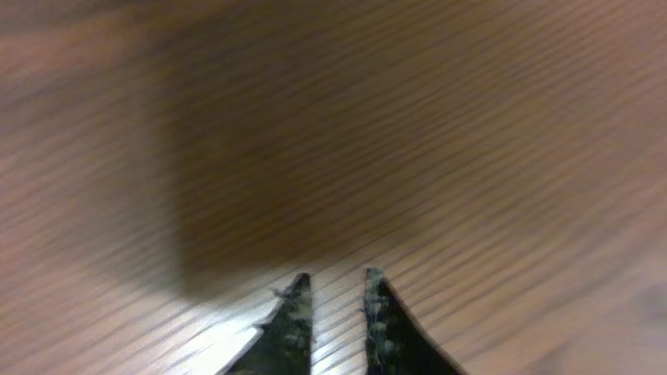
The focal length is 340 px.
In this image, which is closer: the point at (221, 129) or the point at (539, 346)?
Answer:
The point at (221, 129)
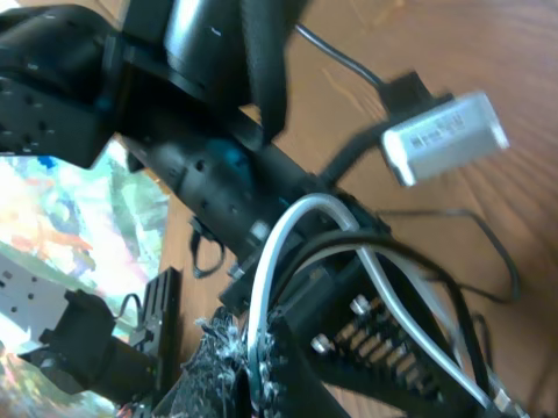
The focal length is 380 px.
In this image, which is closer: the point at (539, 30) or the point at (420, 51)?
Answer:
The point at (539, 30)
